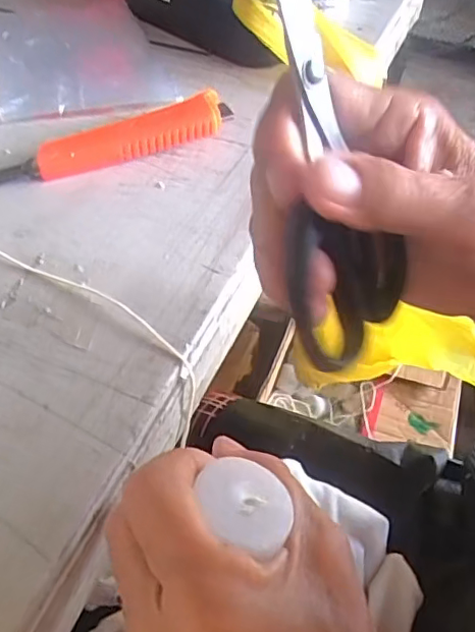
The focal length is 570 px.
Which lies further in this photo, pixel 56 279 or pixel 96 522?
pixel 56 279

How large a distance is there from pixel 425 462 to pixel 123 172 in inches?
11.59

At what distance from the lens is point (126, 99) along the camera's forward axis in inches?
16.99

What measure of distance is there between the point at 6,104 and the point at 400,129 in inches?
13.21

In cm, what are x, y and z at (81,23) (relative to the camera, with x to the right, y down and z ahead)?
(-14.4, -26.9, 52.8)

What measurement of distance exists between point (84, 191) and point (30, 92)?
0.13m

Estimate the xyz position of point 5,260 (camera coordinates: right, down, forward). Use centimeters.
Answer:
(-12.6, -3.1, 31.8)

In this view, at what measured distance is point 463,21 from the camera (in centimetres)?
104.0

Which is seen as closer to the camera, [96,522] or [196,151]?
[96,522]

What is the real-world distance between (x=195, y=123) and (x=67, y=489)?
0.818 feet

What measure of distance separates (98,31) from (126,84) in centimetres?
10.6

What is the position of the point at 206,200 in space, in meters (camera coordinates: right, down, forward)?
(-0.019, -0.073, 0.362)

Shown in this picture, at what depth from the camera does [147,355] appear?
28.2 centimetres

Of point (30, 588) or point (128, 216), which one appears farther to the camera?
point (128, 216)

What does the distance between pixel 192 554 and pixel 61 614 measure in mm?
98

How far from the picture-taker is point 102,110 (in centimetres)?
42.4

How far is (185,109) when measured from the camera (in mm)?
385

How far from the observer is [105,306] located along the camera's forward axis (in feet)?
0.98

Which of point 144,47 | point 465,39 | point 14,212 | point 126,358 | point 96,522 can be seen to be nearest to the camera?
point 96,522

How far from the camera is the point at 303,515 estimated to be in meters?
0.19

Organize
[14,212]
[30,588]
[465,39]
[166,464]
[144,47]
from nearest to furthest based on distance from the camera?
[166,464] → [30,588] → [14,212] → [144,47] → [465,39]

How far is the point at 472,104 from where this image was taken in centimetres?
165.1

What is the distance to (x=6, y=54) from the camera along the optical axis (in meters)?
0.48
